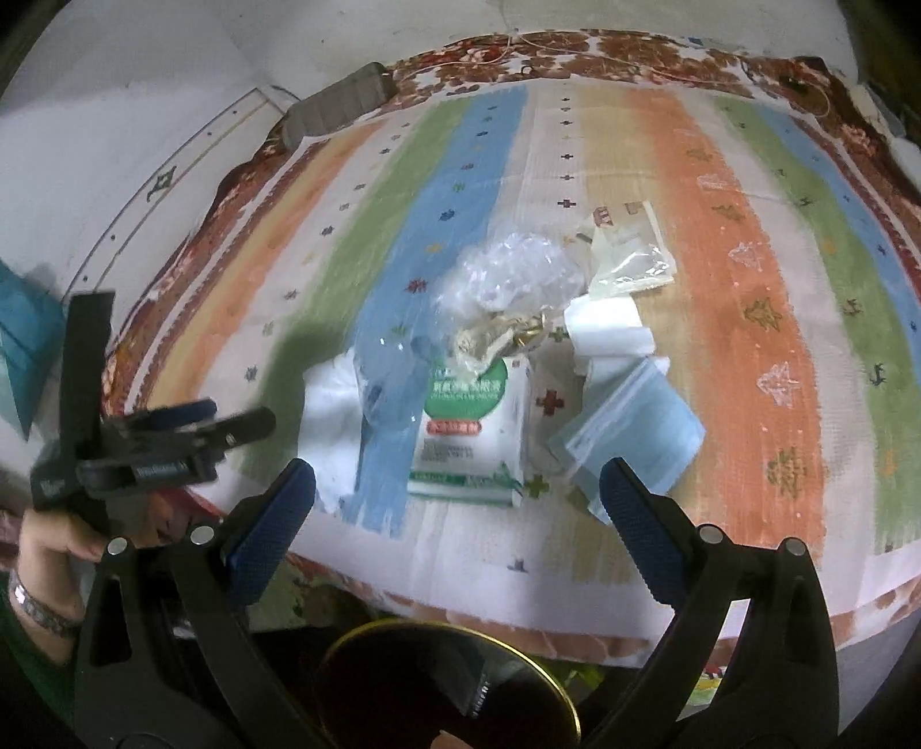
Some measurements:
<question>Depth to the pale blue pouch, please. Use centimeters.</question>
<answer>19 cm.</answer>
<question>is the green-and-white packet thinner than 20 cm across</question>
<answer>Yep.</answer>
<question>Find the depth of the green-and-white packet. Use centimeters.</question>
<answer>22 cm.</answer>
